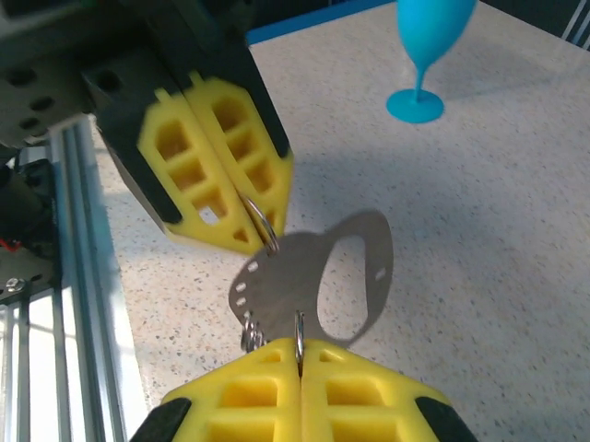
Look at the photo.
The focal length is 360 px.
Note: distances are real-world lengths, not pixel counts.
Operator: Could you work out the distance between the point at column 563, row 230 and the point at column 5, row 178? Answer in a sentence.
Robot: It's about 0.539 metres.
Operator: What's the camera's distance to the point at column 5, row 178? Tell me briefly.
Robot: Roughly 0.341 metres from the viewpoint.
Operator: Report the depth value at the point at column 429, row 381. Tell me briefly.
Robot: About 0.273 metres.
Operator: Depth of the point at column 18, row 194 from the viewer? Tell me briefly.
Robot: Approximately 0.354 metres.
